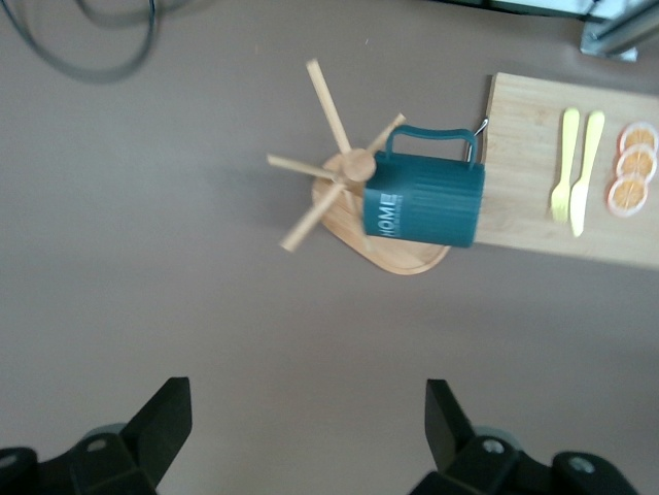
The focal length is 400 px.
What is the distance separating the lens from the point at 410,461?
2.078 ft

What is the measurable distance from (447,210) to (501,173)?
29.6cm

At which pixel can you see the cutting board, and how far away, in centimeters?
(571, 170), 56.8 centimeters

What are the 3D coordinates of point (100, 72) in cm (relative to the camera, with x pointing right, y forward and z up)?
(-32.4, 55.1, 25.0)

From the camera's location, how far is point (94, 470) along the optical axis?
3.70 inches

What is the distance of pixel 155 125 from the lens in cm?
56.3

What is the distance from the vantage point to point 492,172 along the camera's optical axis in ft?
1.862

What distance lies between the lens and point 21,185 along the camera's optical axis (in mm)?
566

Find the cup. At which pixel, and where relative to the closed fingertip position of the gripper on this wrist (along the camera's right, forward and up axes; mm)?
(423, 199), offset (84, 160, 105)

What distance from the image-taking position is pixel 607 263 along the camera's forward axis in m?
0.606

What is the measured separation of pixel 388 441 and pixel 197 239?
43.0cm

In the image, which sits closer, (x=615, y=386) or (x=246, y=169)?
(x=246, y=169)

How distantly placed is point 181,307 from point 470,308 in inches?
17.11

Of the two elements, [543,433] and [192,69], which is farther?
[543,433]

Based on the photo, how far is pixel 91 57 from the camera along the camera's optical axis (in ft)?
1.798

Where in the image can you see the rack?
(355, 197)

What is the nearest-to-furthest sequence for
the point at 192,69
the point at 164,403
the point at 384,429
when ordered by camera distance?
the point at 164,403 < the point at 192,69 < the point at 384,429

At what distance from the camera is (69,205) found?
0.571 meters

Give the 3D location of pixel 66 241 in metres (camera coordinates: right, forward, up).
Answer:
(-0.388, 0.577, 0.015)

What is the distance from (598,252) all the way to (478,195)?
1.279 feet
